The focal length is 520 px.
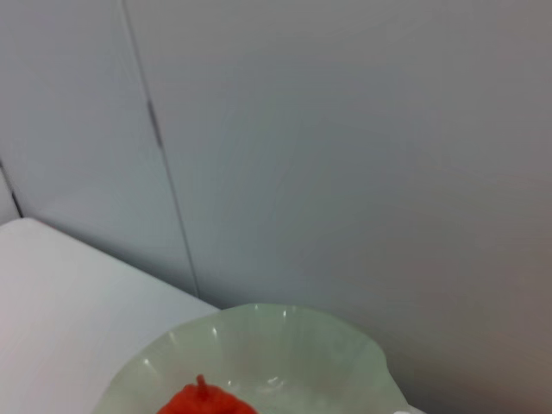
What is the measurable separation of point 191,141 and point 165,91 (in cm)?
5.0

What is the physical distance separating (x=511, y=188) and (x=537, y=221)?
0.99 inches

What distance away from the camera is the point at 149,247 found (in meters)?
0.621

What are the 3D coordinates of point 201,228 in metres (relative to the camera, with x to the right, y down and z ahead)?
(-0.083, 0.020, 0.536)

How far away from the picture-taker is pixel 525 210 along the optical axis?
1.040 feet

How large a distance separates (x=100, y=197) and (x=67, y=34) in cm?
19.9

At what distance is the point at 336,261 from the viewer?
1.430ft

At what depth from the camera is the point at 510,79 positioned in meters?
0.288

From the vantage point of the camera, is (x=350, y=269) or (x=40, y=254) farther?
(x=40, y=254)

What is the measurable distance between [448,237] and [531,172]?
2.91 inches

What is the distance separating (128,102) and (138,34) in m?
0.077

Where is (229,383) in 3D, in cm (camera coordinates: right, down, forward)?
(-4.3, 14.5, 43.4)

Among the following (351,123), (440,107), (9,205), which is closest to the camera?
(440,107)

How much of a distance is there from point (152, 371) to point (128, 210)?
9.84 inches

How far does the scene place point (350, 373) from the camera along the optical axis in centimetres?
39.2

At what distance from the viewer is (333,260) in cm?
43.8

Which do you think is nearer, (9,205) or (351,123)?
(351,123)

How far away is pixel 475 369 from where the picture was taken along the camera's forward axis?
0.398 metres

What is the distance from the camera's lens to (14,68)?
0.622 meters

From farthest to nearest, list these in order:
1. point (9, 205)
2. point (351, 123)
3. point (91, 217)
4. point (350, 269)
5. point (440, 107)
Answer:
point (9, 205)
point (91, 217)
point (350, 269)
point (351, 123)
point (440, 107)

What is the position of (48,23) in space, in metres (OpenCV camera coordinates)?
(-0.235, -0.186, 0.531)

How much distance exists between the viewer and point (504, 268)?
34.4cm

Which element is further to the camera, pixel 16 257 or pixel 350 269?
pixel 16 257
